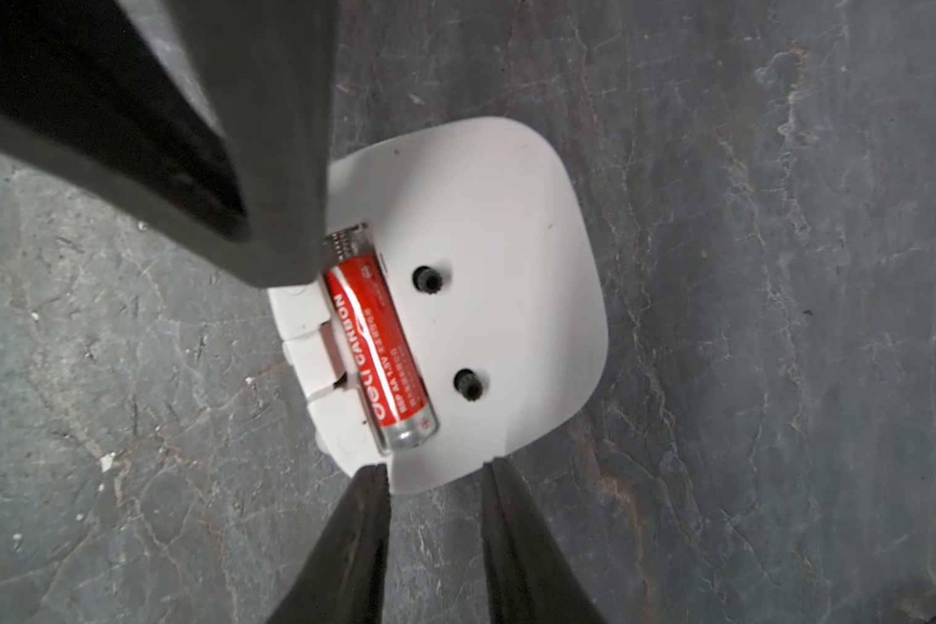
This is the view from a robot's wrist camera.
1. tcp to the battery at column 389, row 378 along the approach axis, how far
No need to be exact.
0.03 meters
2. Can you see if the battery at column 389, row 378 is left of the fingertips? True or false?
true
